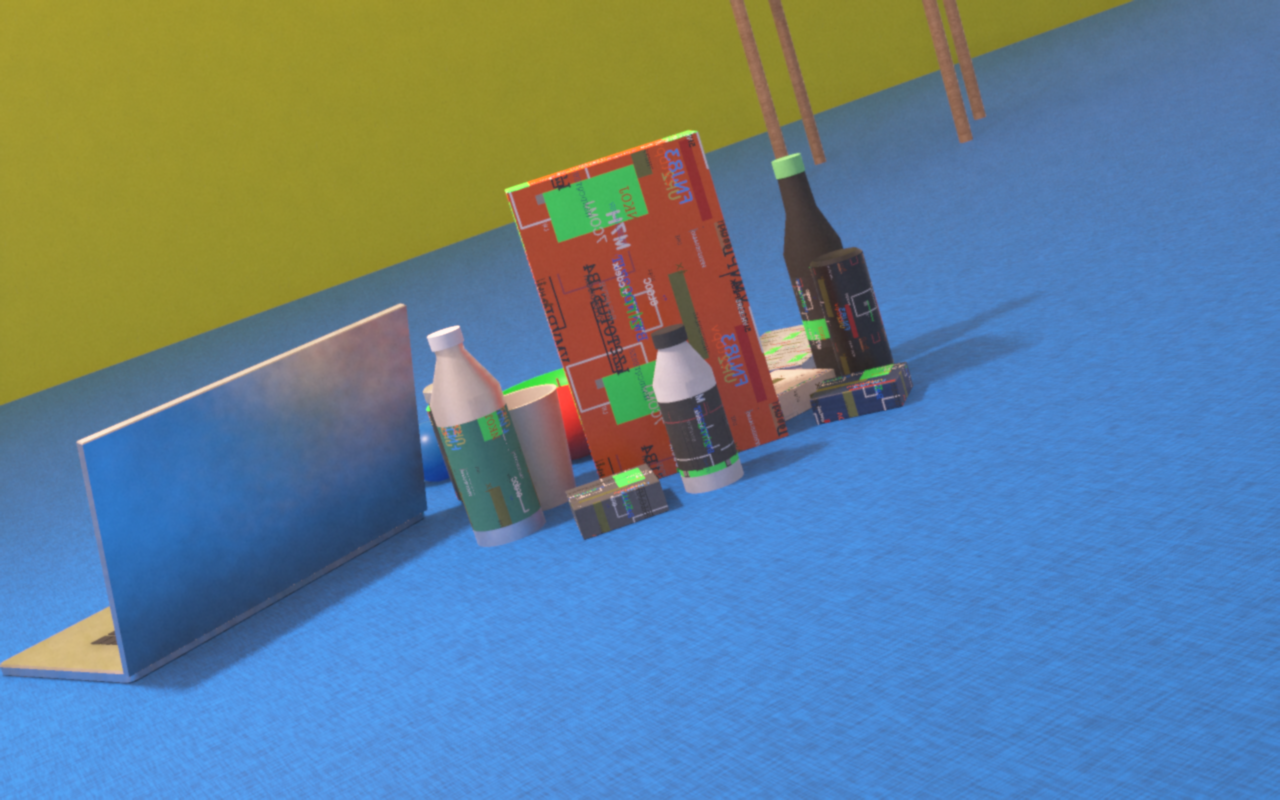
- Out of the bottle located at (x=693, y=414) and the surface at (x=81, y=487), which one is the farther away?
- the surface at (x=81, y=487)
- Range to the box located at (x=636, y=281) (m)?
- 1.45 m
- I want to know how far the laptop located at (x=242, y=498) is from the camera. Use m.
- 1.42 m
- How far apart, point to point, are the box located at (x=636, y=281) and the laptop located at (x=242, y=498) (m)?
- 0.40 m
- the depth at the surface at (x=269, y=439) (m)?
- 1.43 m
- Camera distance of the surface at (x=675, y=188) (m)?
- 1.44 m
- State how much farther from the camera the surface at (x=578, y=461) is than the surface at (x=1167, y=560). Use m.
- 0.70 m
